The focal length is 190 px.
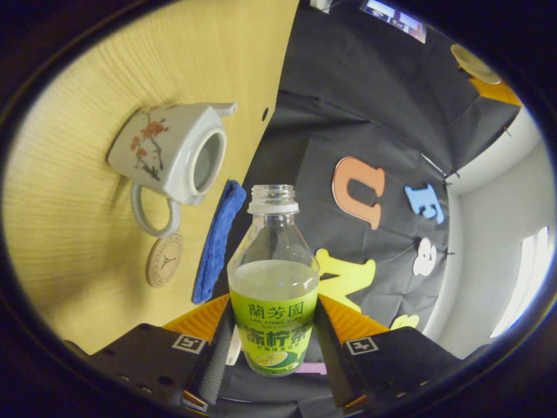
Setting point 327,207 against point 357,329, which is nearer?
point 357,329

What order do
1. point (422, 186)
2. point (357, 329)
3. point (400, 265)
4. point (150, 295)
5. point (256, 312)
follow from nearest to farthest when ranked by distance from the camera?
point (357, 329)
point (256, 312)
point (150, 295)
point (400, 265)
point (422, 186)

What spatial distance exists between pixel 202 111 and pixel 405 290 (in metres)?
1.164

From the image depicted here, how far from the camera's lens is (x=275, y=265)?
0.105m

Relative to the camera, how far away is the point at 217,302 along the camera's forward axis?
4.43 inches

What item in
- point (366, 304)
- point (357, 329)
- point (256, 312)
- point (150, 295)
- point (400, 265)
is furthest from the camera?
point (400, 265)

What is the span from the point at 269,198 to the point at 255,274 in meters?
0.053

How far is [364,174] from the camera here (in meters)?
0.852

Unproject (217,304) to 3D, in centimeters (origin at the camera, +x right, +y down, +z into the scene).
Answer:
(-4.2, 7.5, 11.0)

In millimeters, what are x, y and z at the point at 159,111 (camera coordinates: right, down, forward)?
(-88, -83, 100)

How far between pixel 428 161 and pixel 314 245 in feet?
4.110

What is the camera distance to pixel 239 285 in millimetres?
103

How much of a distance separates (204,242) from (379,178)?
0.886m

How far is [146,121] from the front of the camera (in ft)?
0.316

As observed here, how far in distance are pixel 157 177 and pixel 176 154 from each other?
20 millimetres

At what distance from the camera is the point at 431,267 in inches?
34.11

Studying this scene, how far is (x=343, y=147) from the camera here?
856 millimetres

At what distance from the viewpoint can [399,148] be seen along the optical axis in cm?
98.9

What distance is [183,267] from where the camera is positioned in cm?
30.3

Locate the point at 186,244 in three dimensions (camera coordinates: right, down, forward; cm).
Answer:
(-16.3, 7.1, 30.0)

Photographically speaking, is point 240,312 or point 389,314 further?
point 389,314

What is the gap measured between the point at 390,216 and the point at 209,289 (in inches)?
35.04
